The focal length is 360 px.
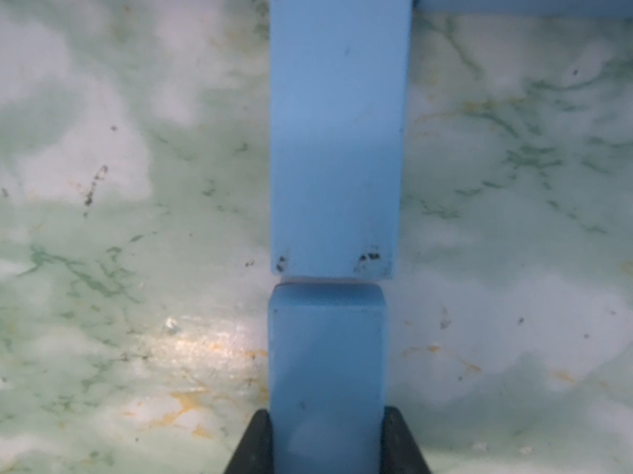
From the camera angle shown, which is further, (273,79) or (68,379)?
(68,379)

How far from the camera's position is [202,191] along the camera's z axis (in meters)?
0.096

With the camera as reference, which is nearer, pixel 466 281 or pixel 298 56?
pixel 298 56

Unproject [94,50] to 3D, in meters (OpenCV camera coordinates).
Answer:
(-0.057, -0.045, 0.090)

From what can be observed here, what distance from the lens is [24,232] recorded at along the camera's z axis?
3.95 inches

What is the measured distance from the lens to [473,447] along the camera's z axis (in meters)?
0.108

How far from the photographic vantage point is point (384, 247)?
7.8 centimetres

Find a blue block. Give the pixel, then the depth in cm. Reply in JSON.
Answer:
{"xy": [327, 352], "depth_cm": 8.2}

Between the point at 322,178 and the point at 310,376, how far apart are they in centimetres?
4.2

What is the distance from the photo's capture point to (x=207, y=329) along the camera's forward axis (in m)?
0.104

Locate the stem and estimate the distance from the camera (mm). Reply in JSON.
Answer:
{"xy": [335, 119], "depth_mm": 74}

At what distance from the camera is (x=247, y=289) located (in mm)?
101

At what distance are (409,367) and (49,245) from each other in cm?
10.7

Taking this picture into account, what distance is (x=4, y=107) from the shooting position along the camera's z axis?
0.094 meters

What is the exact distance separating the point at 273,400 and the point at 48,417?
8.1 centimetres

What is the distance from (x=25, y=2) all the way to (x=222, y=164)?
6.2 centimetres

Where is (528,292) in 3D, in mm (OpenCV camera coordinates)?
(57, 14, 98)

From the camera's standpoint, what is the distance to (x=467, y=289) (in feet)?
0.322
